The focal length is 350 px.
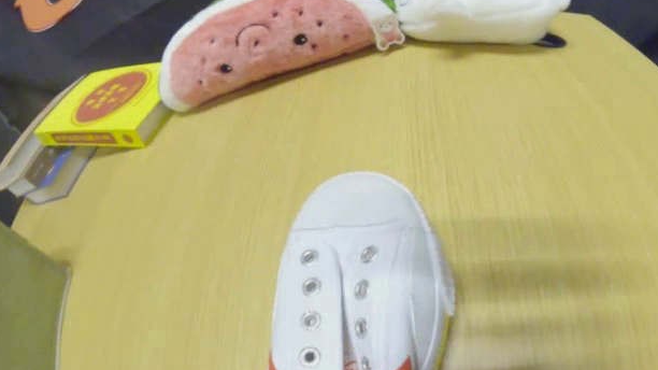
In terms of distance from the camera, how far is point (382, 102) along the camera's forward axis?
0.985ft

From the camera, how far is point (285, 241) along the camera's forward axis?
0.746ft

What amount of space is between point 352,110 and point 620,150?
224 millimetres

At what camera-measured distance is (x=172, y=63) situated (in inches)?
14.31

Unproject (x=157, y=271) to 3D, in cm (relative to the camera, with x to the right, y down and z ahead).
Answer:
(-15.0, 7.3, 26.1)

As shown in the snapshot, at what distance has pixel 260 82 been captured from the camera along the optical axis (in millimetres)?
421

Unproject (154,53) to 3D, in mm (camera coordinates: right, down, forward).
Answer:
(-394, -353, 632)

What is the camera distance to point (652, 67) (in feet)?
0.796

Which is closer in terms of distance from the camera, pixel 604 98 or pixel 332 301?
pixel 332 301

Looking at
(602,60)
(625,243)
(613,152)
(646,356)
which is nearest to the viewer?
(646,356)

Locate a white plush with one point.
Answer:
(480, 0)

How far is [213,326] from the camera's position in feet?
0.664

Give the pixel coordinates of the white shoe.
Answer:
(356, 295)

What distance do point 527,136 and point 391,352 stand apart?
197 millimetres

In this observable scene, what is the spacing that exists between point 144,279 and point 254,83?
293mm

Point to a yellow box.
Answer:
(103, 107)

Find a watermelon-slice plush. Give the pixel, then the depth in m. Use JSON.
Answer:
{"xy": [271, 31], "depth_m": 0.336}

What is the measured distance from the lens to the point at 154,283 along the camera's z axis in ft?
0.831

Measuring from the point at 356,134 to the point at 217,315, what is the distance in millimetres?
185

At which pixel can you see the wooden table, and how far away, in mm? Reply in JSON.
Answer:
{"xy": [616, 189], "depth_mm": 166}

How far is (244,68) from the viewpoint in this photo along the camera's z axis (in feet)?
1.190

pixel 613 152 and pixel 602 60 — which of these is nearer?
pixel 613 152
